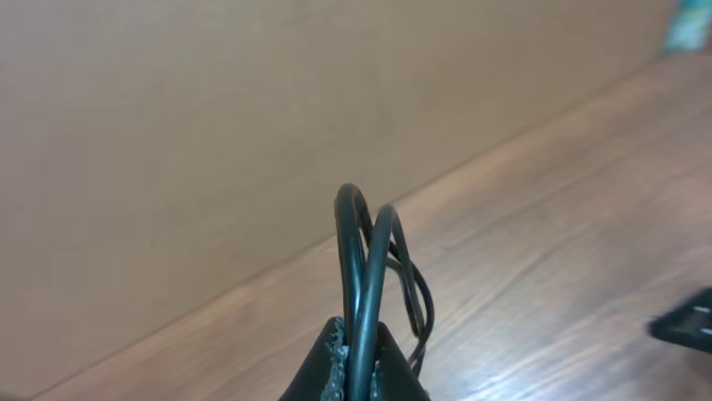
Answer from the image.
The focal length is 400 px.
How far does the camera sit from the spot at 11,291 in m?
0.605 metres.

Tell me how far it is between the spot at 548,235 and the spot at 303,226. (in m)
0.443 metres.

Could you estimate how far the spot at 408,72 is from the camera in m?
0.652 metres.

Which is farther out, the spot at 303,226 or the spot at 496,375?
The spot at 303,226.

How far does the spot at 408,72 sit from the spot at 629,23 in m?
0.515 metres.

